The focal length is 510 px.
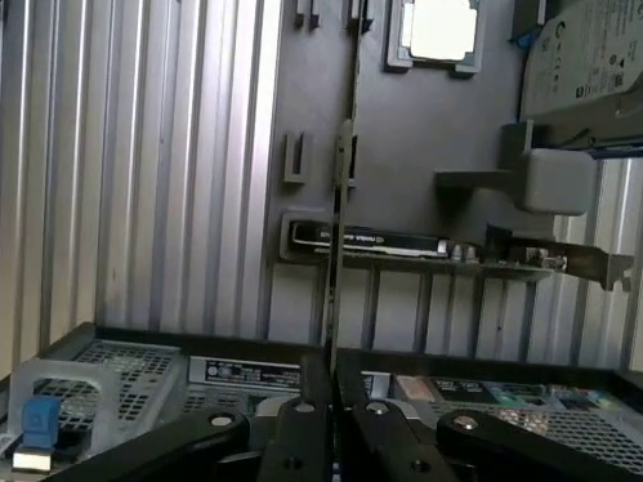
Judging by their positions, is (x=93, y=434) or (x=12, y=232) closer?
(x=93, y=434)

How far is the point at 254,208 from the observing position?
36.5 centimetres

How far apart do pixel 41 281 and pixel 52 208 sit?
54mm

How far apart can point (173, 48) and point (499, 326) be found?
31.6 centimetres

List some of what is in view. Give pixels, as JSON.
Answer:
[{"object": "thin ram", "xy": [335, 230]}]

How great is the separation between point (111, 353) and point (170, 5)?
0.25 meters

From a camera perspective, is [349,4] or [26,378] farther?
[349,4]

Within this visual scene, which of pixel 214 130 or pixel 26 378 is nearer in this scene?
pixel 26 378

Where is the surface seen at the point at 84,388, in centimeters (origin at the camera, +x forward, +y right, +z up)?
(28.3, -13.5, -8.4)

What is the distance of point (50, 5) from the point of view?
336mm

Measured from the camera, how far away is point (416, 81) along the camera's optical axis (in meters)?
0.36

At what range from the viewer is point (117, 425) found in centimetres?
24.6

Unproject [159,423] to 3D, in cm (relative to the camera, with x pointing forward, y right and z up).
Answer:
(26.5, -8.6, -9.6)

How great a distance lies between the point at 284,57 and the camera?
351mm

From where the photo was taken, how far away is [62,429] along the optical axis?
231 mm

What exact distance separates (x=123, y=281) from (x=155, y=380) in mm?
89

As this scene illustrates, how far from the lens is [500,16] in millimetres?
359

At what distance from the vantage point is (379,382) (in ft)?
1.20
